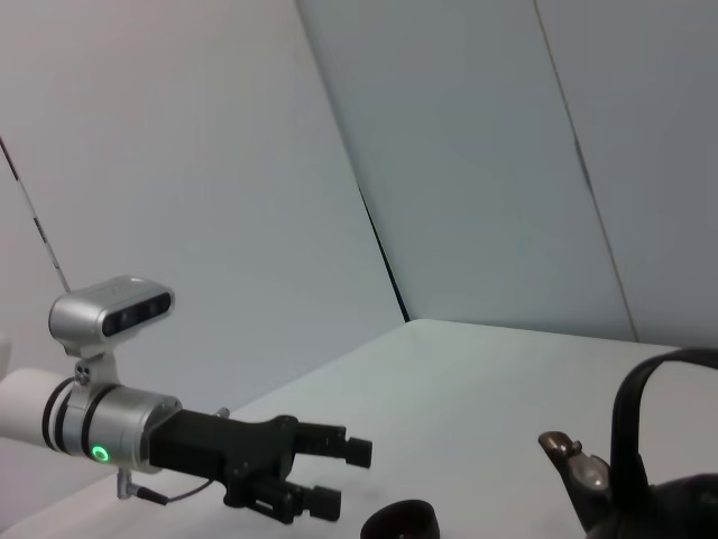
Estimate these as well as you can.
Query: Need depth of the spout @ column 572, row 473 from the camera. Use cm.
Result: 32.6 cm.
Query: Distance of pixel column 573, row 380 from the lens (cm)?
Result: The camera is 63.2 cm from pixel column 573, row 380.
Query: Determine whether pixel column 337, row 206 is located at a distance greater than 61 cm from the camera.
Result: yes
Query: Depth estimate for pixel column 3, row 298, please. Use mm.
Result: I'd say 765 mm.
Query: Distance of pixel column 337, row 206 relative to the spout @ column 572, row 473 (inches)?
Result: It comes to 26.9 in.
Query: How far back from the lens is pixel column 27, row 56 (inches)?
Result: It's roughly 30.4 in from the lens.
